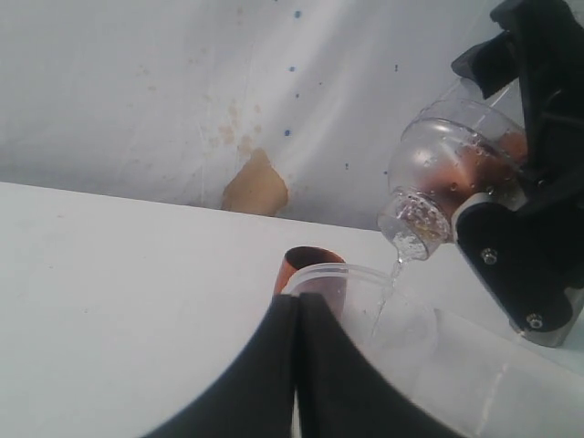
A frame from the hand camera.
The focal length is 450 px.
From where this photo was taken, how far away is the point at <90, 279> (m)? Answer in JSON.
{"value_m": 0.488}
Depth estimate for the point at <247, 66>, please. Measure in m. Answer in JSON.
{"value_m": 0.676}
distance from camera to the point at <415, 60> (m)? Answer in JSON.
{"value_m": 0.677}
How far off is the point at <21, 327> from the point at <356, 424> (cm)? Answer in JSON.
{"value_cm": 42.8}
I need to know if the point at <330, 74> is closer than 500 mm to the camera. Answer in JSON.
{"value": false}
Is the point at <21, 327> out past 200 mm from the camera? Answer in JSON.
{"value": true}
